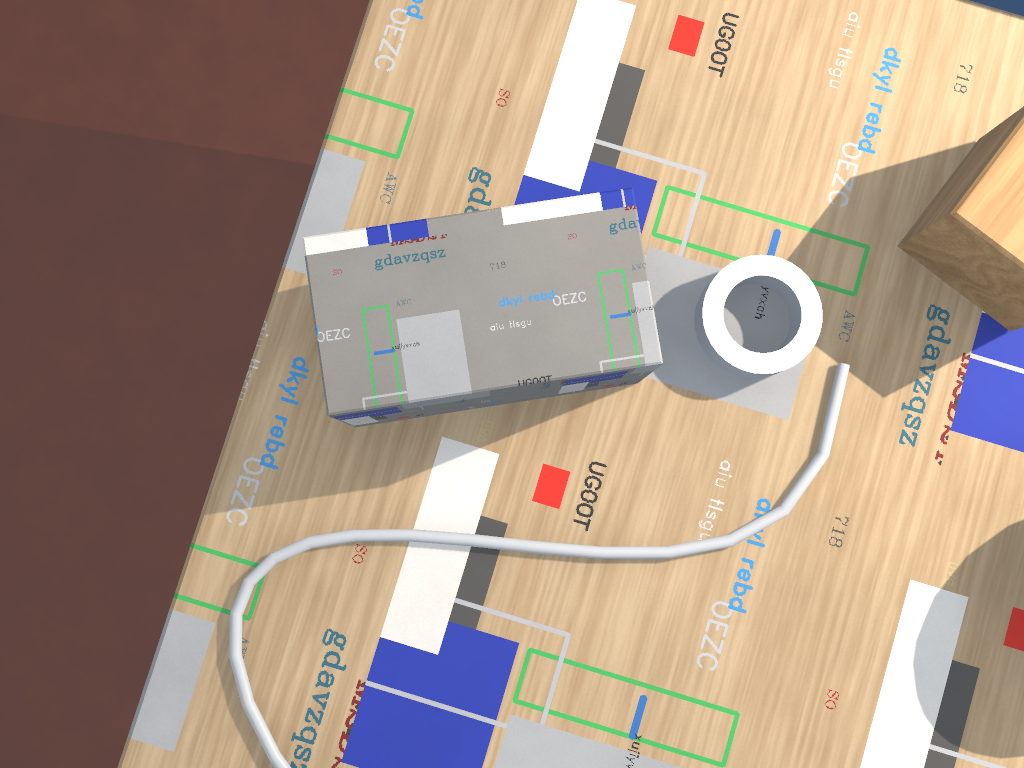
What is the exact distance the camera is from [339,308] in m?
0.398

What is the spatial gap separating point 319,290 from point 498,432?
11.0 centimetres

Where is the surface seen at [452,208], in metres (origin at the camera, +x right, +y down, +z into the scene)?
(-0.025, -0.075, 0.481)

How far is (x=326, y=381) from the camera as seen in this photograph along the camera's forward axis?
0.396 m

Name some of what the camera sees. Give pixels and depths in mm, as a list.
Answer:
- box (482, 308): 399 mm

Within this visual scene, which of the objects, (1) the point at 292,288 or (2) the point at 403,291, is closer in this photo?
(2) the point at 403,291

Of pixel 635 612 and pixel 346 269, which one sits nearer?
pixel 346 269

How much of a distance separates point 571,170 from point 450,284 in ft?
0.366

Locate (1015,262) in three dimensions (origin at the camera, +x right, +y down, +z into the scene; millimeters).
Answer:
(189, -46, 421)

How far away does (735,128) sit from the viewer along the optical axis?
48.5cm

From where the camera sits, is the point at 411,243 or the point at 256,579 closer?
the point at 411,243

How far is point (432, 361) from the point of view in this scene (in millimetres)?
397

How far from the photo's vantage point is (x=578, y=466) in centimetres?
47.1

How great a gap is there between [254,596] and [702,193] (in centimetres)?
25.4

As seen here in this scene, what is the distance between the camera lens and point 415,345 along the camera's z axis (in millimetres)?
397

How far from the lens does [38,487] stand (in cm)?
138.9

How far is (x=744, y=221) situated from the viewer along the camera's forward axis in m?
0.481

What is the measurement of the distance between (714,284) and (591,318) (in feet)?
0.274
